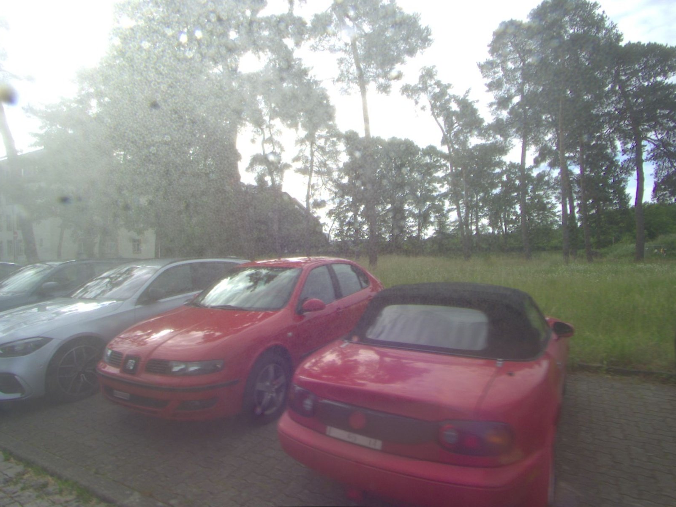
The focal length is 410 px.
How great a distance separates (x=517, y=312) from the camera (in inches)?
113

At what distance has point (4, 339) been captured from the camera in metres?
4.01

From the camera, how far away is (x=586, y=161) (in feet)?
139

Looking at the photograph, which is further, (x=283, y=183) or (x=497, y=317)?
(x=283, y=183)

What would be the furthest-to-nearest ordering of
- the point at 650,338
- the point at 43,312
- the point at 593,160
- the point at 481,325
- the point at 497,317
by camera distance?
the point at 593,160, the point at 650,338, the point at 43,312, the point at 481,325, the point at 497,317

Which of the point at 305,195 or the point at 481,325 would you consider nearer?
the point at 481,325

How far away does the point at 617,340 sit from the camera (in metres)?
5.74

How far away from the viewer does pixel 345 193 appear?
59.4m

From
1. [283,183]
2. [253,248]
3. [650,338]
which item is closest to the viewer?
[650,338]

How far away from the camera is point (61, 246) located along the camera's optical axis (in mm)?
44514

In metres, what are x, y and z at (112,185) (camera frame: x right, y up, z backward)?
(-6.20, 1.79, -11.15)

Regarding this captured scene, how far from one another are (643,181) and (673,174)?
81.8 inches

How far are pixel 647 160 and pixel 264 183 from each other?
138 feet

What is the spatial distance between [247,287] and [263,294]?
24 centimetres

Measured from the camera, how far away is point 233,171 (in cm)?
1349

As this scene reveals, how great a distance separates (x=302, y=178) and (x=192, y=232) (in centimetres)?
3230

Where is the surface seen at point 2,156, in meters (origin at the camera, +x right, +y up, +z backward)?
(-18.48, 5.11, -22.13)

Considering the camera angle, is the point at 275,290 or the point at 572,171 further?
the point at 572,171

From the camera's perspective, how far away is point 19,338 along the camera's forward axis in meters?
4.04

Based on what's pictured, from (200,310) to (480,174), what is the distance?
53.3m

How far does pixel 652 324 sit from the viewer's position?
6.51 m

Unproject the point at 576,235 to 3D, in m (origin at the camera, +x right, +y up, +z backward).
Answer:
(24.35, 1.77, -43.71)

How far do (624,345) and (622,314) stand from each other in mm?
2773
